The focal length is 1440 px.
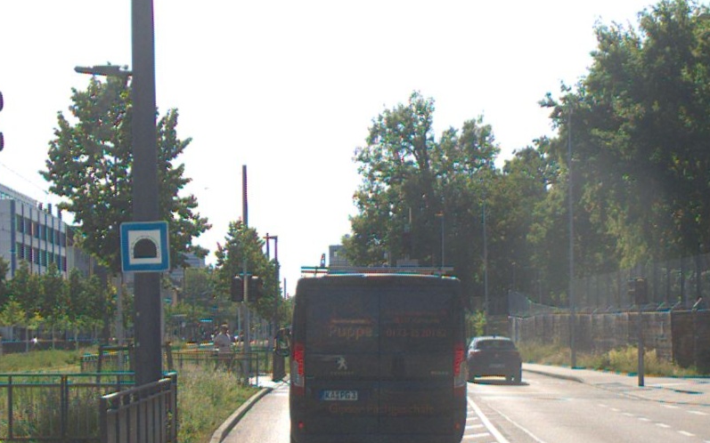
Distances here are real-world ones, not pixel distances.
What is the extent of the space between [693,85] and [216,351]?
111ft

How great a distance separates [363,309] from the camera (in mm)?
15706

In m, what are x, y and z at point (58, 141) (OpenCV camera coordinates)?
(-5.63, -1.43, 27.56)

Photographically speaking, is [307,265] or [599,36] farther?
[599,36]

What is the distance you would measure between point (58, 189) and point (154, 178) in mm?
1941

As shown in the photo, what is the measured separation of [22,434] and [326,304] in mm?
6198

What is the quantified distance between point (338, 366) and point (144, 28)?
209 inches

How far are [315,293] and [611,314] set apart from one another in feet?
148

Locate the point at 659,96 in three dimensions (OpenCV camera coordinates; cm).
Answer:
(1432, -557, 6804)

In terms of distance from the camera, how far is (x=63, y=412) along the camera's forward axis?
19.5 meters

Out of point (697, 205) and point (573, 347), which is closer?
point (573, 347)

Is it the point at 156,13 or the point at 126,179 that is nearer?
the point at 156,13

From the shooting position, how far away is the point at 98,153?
27.5m

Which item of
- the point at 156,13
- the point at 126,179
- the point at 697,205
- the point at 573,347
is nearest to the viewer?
the point at 156,13

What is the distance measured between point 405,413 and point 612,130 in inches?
2254

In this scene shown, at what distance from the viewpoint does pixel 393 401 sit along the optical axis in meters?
15.8

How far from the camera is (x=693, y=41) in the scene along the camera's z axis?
70241 mm

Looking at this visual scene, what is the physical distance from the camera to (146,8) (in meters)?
18.4

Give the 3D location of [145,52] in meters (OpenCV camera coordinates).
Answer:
(-2.65, -2.03, 18.43)

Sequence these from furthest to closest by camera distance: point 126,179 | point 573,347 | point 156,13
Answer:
point 573,347 → point 126,179 → point 156,13

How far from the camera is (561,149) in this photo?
72.2 meters

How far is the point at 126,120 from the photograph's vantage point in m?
28.3

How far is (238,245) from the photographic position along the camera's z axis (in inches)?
2259
